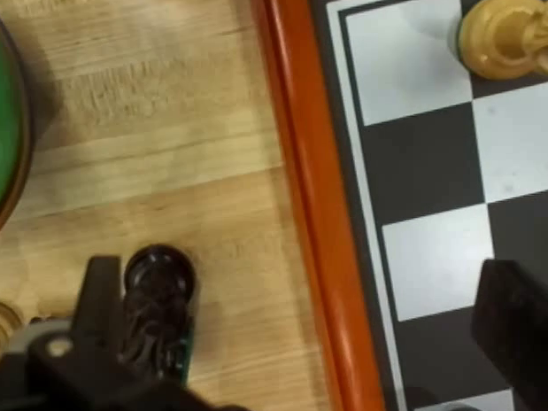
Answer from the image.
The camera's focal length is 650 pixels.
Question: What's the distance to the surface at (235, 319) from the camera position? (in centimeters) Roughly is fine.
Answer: Approximately 28 centimeters.

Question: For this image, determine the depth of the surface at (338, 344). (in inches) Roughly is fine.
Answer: Approximately 11 inches.

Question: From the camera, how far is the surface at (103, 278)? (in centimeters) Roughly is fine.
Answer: Approximately 14 centimeters.

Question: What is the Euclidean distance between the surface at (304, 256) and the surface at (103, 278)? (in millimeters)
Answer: Approximately 139 millimeters.

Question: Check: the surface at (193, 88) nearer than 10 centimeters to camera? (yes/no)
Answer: No.

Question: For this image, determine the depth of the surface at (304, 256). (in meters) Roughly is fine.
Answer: Approximately 0.27 meters.

